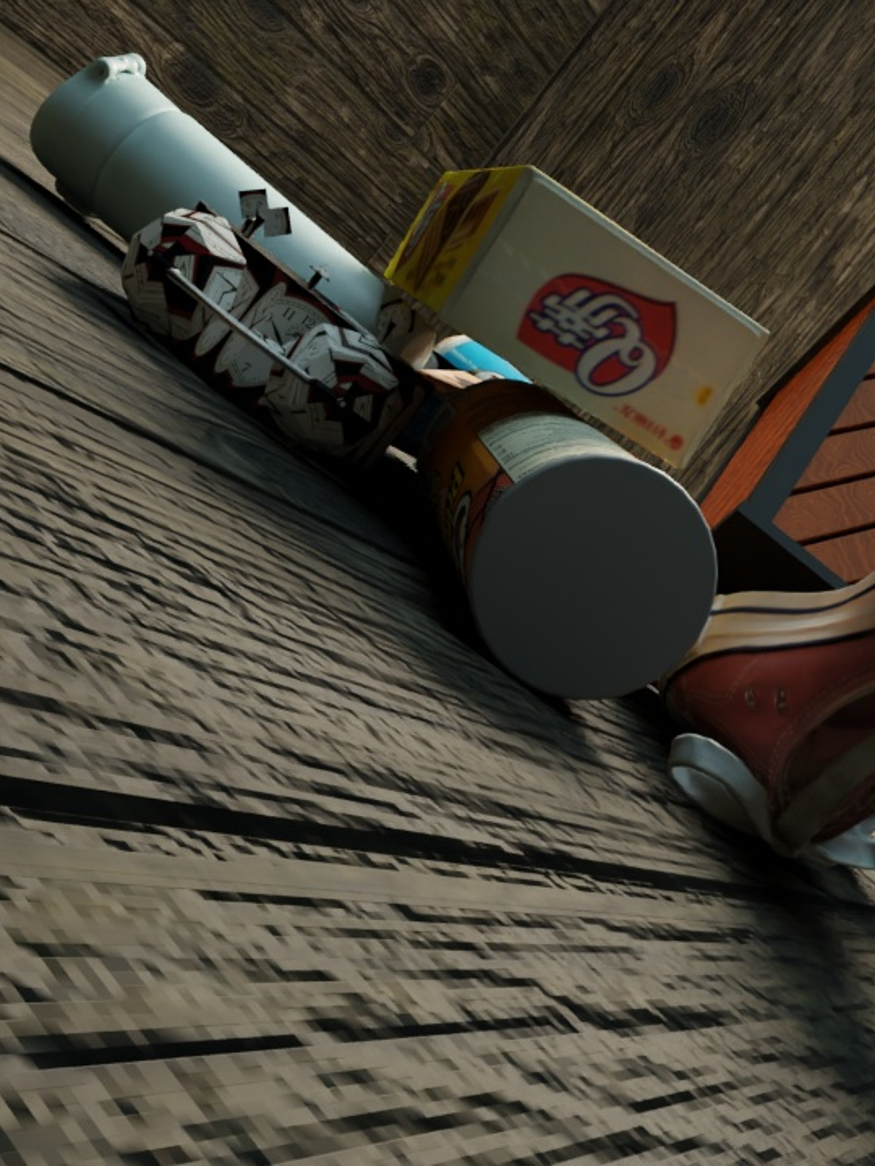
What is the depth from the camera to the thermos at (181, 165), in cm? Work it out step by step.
Opposite edges: (89, 63), (375, 328)
Real span parallel to the image plane ≈ 18.4 cm
Span in pixels = √((375 - 89)² + (328 - 63)²) = 390 px
Focal length ≈ 1490 px
Depth = focal length × real span / span in pixels = 1490 × 18.4 / 390 = 70.3 cm
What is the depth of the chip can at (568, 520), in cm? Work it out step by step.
Opposite edges: (546, 393), (546, 695)
Real span parallel to the image plane ≈ 11.0 cm
Span in pixels = 695 - 393 = 302 px
Depth = focal length × real span / span in pixels = 1490 × 11.0 / 302 = 54.3 cm
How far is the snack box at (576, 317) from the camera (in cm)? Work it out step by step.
Opposite edges: (422, 206), (724, 409)
Real span parallel to the image plane ≈ 15.3 cm
Span in pixels = √((724 - 422)² + (409 - 206)²) = 364 px
Depth = focal length × real span / span in pixels = 1490 × 15.3 / 364 = 62.6 cm
